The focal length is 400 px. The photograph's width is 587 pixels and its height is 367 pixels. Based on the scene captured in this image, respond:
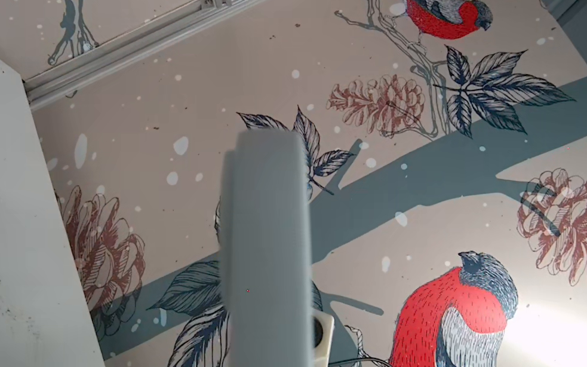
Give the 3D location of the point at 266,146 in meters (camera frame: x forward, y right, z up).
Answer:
(0.069, -0.005, 0.006)

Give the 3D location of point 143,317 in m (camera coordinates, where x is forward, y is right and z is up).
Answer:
(0.691, -0.270, -0.224)

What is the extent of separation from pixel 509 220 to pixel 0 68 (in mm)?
892

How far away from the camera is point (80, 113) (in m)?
0.77

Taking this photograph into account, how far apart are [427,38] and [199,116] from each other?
1.453ft

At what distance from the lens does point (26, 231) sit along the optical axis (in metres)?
0.55

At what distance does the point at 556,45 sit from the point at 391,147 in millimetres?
330

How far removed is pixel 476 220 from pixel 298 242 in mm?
711

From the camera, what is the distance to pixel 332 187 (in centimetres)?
72.2

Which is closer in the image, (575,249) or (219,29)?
(575,249)

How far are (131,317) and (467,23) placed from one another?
2.588 ft

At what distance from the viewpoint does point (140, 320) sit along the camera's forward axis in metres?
0.69

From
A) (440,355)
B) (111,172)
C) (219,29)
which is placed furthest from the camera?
(219,29)

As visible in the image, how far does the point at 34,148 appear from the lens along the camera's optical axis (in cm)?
66.2

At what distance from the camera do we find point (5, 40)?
2.148 feet

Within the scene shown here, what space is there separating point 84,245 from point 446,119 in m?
0.69

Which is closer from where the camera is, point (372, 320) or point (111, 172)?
point (372, 320)

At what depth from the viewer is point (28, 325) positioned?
0.47m

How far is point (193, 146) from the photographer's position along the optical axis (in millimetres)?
748

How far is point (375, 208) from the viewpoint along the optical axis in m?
0.71

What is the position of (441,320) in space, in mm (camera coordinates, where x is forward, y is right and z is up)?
(677, 236, -207)

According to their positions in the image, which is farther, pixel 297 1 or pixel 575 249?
pixel 297 1

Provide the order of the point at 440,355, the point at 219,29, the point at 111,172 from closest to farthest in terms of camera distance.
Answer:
1. the point at 440,355
2. the point at 111,172
3. the point at 219,29
